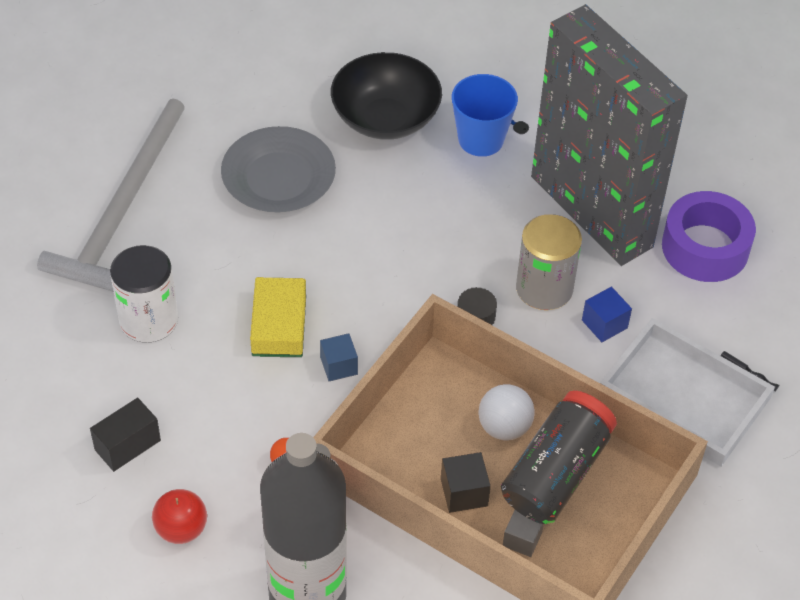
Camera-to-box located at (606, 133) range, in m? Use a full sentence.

The distance from the camera to the box located at (606, 133) comes out to 2.10 m.

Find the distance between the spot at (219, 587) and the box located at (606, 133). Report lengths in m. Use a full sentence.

Between the spot at (219, 587) and the box located at (606, 133), the distance is 0.72 m.

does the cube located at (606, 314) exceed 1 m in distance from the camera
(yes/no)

Yes

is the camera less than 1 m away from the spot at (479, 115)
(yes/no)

No

